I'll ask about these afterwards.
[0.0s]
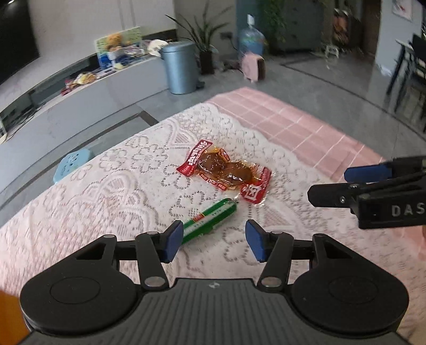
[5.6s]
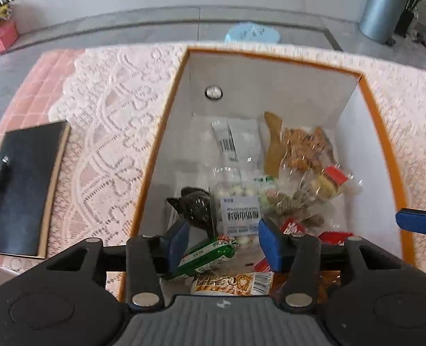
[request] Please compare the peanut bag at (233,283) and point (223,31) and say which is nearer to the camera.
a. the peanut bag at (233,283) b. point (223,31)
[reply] a
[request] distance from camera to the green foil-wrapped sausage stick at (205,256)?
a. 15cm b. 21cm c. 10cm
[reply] b
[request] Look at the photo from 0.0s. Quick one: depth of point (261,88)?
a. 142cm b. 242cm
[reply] a
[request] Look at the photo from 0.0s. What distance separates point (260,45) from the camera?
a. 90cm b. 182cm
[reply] b
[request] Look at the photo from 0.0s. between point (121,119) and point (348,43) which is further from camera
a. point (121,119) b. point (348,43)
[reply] b
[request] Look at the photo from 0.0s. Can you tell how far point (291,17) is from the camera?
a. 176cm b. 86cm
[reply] a
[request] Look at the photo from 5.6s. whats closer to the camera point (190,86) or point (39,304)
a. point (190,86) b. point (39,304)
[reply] b
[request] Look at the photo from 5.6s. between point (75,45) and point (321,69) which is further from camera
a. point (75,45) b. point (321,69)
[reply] a
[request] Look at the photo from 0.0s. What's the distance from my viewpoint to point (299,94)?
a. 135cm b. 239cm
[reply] a
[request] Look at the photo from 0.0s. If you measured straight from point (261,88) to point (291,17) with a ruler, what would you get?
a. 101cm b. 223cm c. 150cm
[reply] c
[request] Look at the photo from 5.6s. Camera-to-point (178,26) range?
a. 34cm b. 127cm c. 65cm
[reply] b
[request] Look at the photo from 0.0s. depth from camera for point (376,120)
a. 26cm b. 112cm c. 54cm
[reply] b
